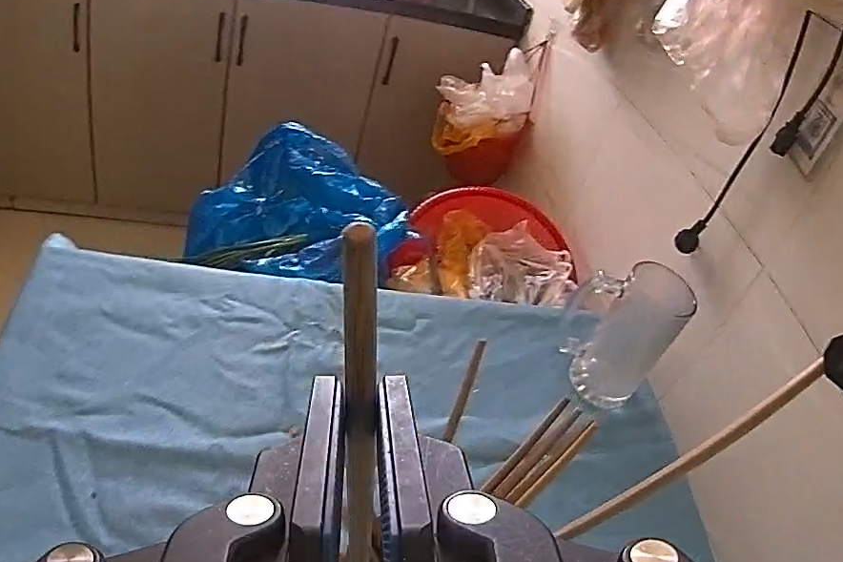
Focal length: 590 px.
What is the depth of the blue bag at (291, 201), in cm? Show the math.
Physical span ≈ 30.0 cm
Opposite edges: (212, 188), (408, 222)
Span in pixels = √((408 − 212)² + (222 − 188)²) = 199 px
Distance = focal length × physical span / span in pixels = 590 × 30.0 / 199 = 88.9 cm
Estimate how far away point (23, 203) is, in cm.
158.2
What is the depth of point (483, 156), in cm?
129.8
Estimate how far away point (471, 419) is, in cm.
53.9
